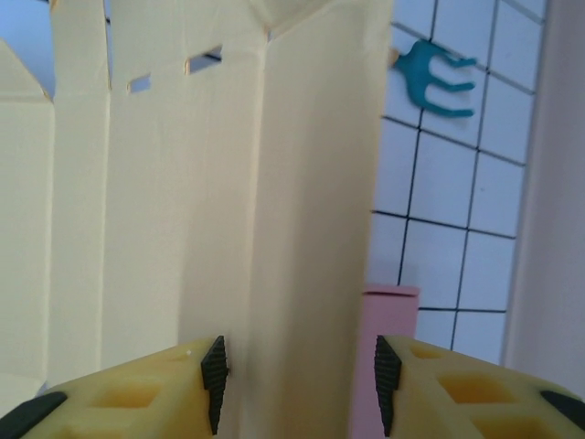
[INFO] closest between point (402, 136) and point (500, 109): Point (402, 136).
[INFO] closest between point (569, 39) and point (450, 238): Point (450, 238).
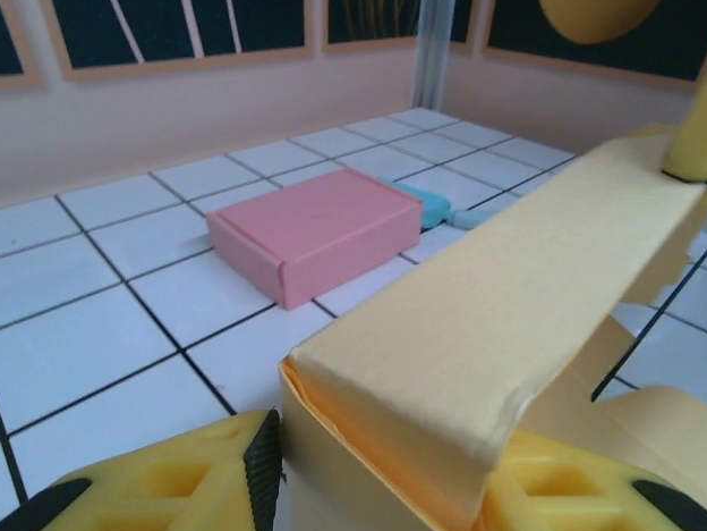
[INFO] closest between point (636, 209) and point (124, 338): Point (636, 209).
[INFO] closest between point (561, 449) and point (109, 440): Point (561, 449).
